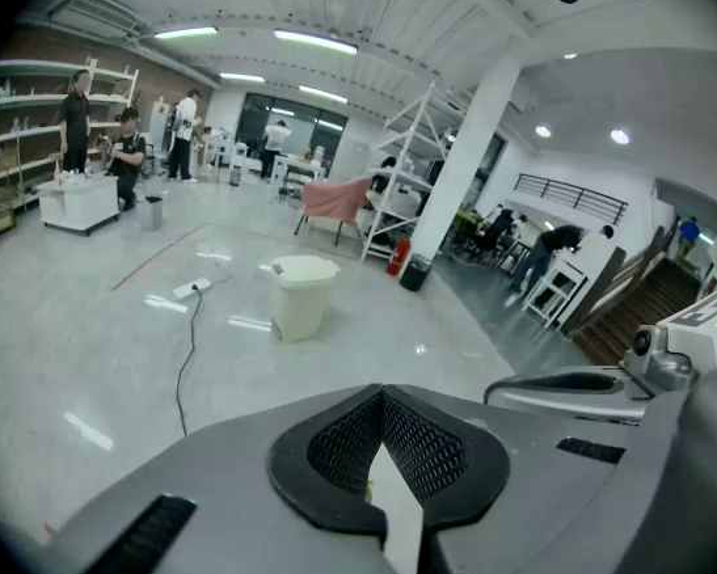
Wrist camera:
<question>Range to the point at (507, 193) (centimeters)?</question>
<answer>Depth: 631.4 cm.</answer>
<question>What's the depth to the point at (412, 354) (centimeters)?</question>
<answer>Depth: 117.1 cm.</answer>
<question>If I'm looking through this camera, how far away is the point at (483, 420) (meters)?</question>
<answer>I'd say 0.061 m.</answer>
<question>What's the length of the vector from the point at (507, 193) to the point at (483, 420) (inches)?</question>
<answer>Just about 372.5 in.</answer>
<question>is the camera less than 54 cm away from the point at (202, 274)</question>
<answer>no</answer>
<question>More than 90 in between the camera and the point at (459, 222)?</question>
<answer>yes</answer>
